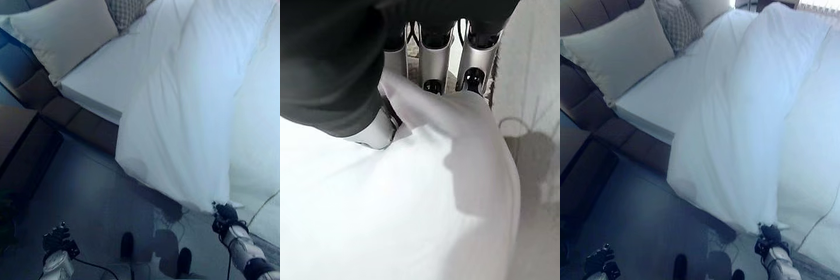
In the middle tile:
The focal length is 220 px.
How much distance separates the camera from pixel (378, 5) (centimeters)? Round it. 7 cm
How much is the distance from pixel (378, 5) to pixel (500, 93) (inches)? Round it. 24 in
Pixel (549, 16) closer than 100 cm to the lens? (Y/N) Y
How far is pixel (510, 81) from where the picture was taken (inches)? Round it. 25 in
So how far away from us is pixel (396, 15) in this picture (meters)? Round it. 0.08 m
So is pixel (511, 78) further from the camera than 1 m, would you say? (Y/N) N
